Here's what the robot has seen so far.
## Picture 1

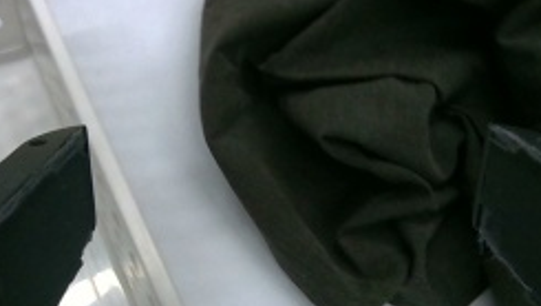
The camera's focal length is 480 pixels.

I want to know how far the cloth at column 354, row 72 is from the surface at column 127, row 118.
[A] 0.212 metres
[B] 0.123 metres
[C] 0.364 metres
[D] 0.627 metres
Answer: B
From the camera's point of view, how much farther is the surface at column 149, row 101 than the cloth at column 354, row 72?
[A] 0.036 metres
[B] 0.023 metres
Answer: A
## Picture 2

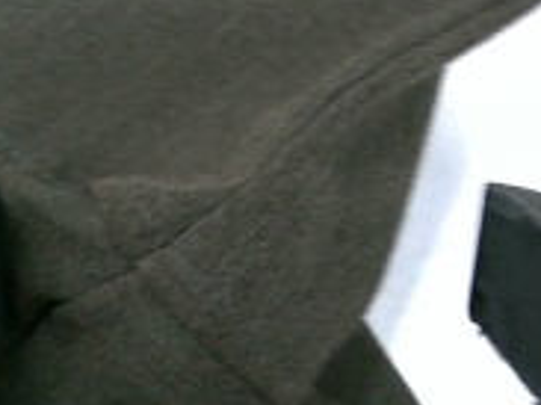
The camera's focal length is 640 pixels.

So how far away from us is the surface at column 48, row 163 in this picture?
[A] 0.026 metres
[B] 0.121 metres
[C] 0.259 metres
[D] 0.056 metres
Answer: B
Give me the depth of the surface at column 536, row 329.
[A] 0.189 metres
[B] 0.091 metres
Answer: B
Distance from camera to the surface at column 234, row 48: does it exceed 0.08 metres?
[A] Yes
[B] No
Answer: A
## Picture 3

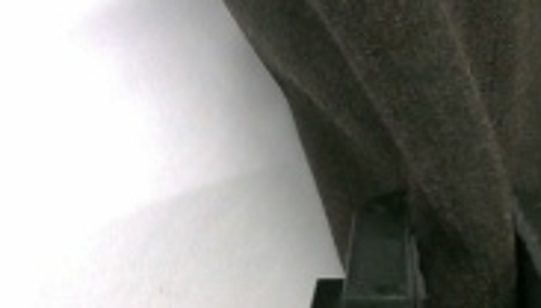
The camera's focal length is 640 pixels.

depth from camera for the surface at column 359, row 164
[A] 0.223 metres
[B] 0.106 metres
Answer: B
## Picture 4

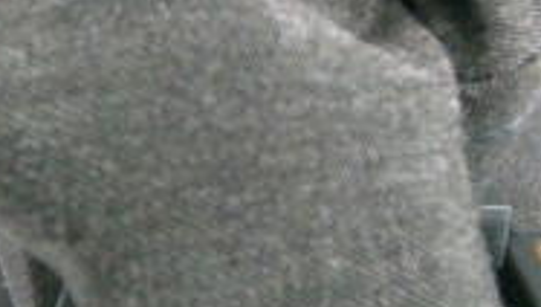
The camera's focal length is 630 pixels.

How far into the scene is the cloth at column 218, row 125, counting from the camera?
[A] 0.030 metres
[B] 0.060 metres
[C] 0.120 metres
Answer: B
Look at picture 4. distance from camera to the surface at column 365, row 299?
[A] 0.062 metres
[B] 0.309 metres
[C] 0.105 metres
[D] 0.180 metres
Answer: A
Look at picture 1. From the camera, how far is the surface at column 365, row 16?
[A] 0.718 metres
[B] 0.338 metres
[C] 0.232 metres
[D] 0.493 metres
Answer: C
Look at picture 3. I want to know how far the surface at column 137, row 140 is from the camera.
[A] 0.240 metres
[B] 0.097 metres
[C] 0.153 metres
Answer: C
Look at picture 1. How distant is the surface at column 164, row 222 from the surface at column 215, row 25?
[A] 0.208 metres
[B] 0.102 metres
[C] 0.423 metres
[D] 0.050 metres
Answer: B
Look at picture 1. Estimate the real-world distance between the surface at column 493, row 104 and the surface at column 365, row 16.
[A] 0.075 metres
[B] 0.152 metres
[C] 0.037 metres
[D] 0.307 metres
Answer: A
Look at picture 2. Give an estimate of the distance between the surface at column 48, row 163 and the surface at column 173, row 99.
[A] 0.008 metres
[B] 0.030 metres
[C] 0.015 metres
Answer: B
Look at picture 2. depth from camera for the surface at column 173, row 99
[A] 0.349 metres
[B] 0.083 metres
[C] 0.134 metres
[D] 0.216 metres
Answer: C
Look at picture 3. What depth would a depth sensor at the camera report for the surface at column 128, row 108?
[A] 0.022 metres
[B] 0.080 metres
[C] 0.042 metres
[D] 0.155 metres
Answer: D
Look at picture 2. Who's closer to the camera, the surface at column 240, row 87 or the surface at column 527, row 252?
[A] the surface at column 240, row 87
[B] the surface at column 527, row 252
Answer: B
